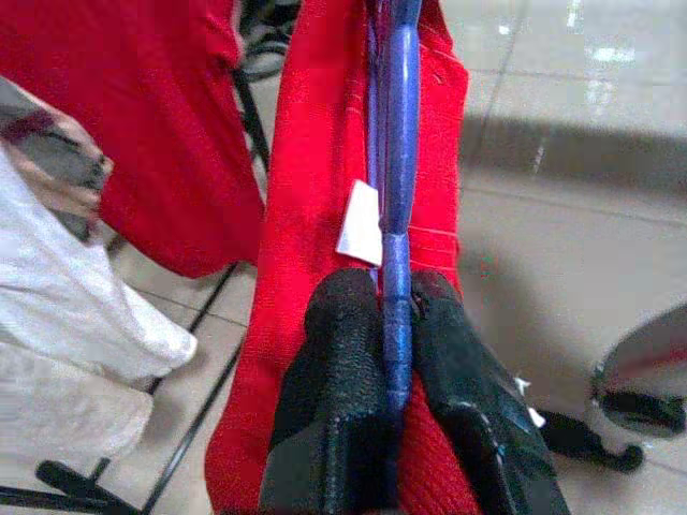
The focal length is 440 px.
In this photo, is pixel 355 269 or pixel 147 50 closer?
pixel 355 269

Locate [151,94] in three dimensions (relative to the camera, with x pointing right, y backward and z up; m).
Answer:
(-0.266, -0.595, 0.222)

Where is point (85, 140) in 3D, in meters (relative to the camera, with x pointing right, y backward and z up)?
(-0.265, -0.442, 0.119)

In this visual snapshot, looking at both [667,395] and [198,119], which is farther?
[198,119]

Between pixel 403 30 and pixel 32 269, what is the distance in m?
0.587

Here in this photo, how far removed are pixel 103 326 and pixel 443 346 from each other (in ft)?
2.186

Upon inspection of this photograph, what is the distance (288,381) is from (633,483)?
2.862ft

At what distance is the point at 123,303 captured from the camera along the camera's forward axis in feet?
1.947

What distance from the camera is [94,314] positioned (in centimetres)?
59.7

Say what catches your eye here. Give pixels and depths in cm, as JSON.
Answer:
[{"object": "blue bar", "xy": [400, 161], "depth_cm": 7.1}]

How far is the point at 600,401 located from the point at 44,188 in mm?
673

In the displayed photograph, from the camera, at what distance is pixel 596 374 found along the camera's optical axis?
21.64 inches

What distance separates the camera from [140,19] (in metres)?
0.536

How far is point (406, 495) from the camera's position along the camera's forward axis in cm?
6.4

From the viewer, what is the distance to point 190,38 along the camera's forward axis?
575mm

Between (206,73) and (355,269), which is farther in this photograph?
(206,73)

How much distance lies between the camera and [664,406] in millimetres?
463

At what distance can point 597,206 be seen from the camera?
1.021 metres
